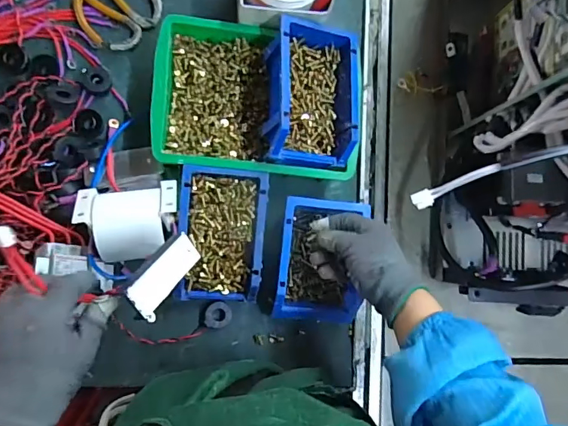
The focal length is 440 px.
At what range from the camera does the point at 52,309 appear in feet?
1.157

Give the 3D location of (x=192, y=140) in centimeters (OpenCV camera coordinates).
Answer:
(-11.4, -9.1, 55.8)

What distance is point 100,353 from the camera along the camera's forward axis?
1.815ft

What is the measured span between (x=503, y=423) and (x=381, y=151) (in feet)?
1.327

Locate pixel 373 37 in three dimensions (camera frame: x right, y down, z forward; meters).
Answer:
(0.134, -0.263, 0.662)

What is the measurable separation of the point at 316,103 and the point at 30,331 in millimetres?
392

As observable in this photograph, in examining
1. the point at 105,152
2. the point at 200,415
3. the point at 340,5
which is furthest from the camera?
the point at 340,5

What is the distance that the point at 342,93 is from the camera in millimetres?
560

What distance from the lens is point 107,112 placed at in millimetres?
590

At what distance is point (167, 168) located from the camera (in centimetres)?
58.9

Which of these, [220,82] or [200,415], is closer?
[200,415]

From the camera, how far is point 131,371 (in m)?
0.562

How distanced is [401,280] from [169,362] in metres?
0.321

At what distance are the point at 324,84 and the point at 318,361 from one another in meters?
0.363

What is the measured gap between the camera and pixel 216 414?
279 millimetres

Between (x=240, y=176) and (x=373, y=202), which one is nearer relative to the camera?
(x=240, y=176)

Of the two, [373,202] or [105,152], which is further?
[373,202]

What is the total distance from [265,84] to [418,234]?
0.304 meters

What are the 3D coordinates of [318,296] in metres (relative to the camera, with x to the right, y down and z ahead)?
(0.045, 0.110, 0.582)

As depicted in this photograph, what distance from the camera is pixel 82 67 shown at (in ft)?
1.923

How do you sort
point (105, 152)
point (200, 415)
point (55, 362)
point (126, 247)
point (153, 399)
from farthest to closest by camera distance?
point (105, 152), point (126, 247), point (153, 399), point (55, 362), point (200, 415)

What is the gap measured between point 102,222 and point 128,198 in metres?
0.042

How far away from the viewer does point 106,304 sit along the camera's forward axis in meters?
0.395
